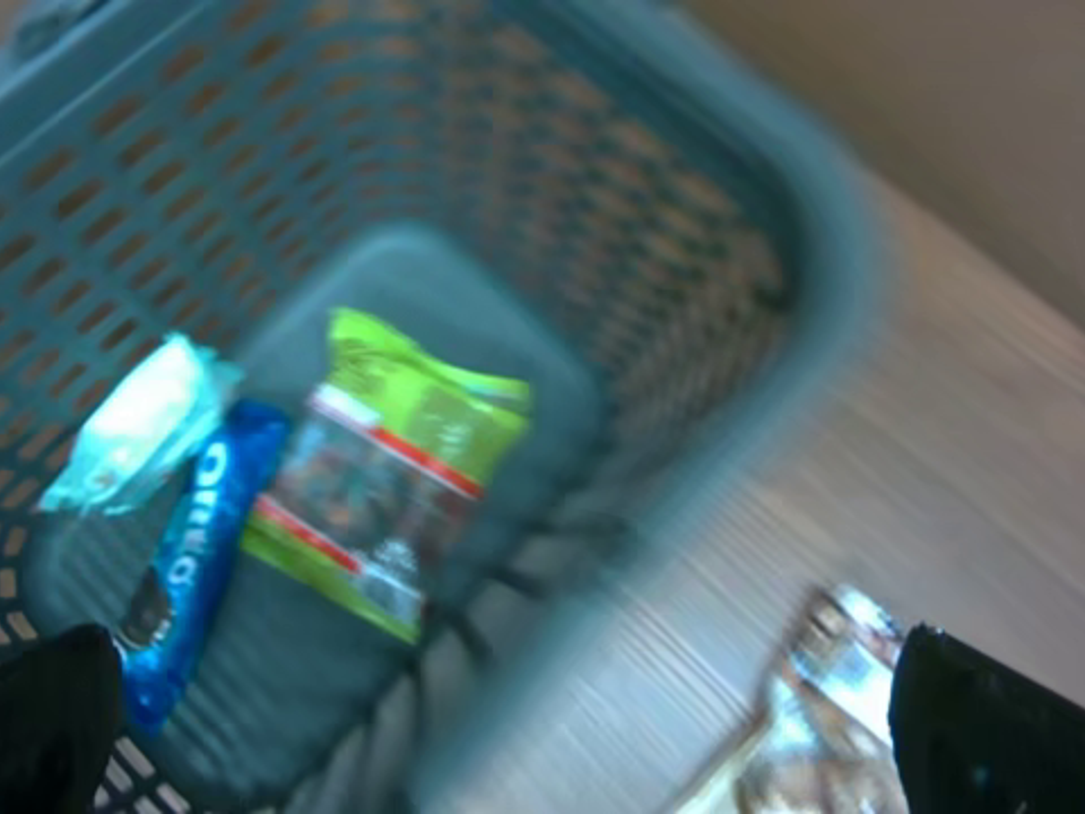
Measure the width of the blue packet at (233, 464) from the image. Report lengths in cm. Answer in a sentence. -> Width-wise, the blue packet at (233, 464) comes in at 4.4 cm.
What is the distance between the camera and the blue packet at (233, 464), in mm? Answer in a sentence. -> In camera coordinates, the blue packet at (233, 464) has a depth of 443 mm.
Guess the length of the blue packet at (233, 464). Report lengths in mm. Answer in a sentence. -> Tip to tip, the blue packet at (233, 464) measures about 191 mm.
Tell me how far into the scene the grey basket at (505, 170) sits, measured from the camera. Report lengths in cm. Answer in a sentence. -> The grey basket at (505, 170) appears at a camera distance of 40.0 cm.
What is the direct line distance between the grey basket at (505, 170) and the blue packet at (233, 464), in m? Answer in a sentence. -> The distance separating the grey basket at (505, 170) and the blue packet at (233, 464) is roughly 0.235 m.
